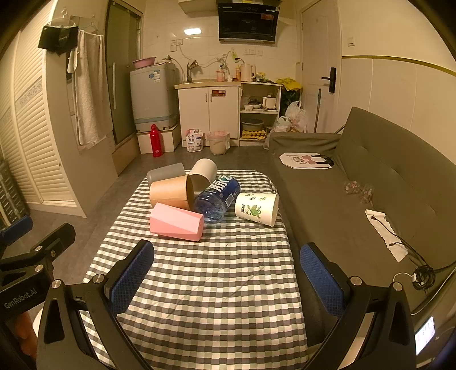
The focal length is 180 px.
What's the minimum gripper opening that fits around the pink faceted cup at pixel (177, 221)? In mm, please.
Around 57 millimetres, I'd say.

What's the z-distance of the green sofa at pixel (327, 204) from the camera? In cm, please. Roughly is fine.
About 73 centimetres.

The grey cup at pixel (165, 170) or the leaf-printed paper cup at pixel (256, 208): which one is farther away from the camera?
The grey cup is the farther one.

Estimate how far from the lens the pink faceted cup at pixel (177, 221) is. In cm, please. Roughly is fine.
Roughly 31 centimetres.

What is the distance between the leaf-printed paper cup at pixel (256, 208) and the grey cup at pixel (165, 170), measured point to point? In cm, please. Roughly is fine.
That's roughly 26 centimetres.

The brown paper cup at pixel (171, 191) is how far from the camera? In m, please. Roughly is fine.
That's 0.36 metres.

